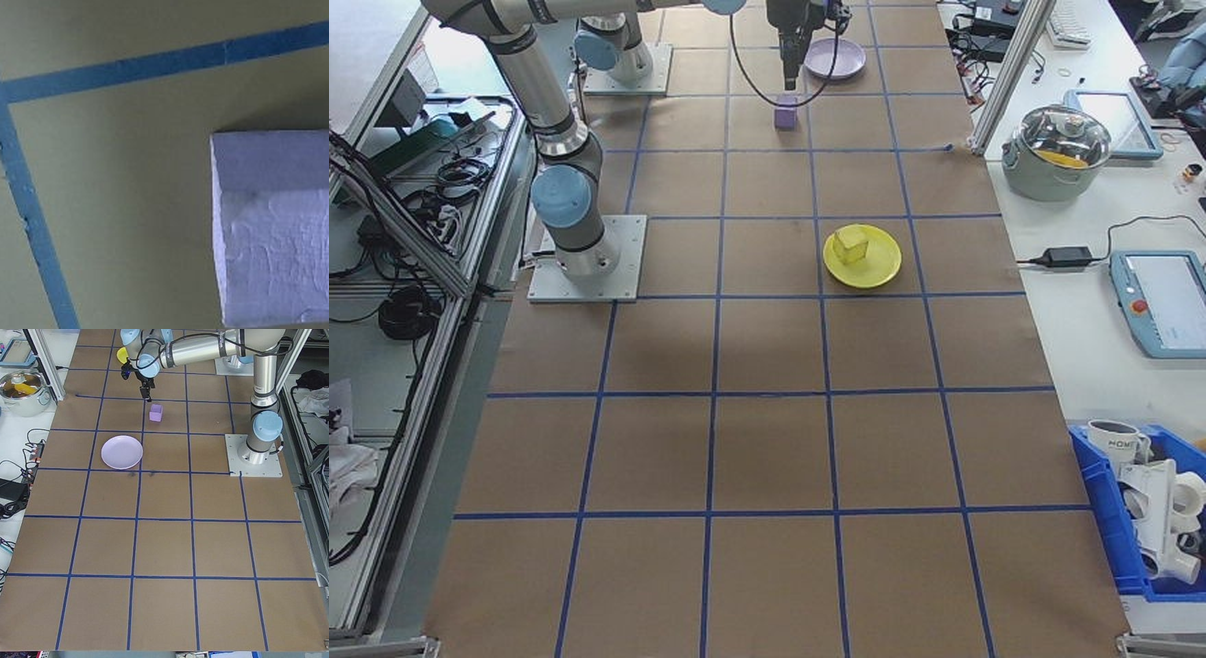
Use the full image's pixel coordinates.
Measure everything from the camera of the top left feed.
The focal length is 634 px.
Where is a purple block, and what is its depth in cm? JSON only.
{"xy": [299, 241], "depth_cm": 22.6}
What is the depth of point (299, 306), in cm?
23.5
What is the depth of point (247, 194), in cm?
21.8
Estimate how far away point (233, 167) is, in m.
0.237
